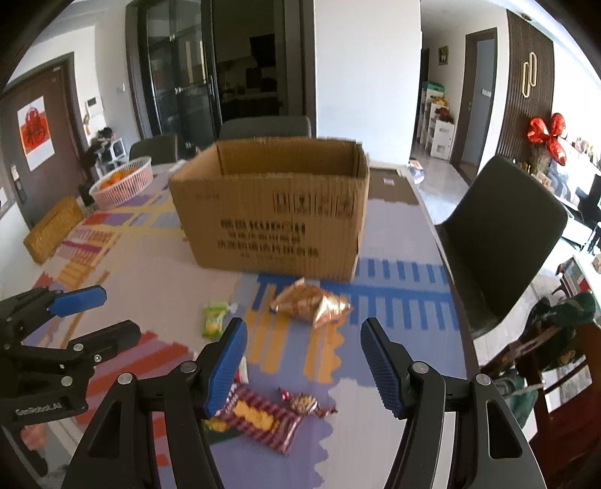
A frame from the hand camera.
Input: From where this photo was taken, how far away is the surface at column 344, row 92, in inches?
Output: It's roughly 41.8 inches from the lens.
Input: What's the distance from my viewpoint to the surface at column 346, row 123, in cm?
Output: Estimated at 120.1 centimeters.
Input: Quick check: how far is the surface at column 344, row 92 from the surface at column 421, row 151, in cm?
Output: That's roughly 266.0 centimeters.
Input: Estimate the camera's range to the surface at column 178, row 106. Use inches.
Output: It's 53.6 inches away.
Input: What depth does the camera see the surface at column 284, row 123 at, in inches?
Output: 28.7 inches.
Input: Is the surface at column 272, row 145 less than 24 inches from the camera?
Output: yes
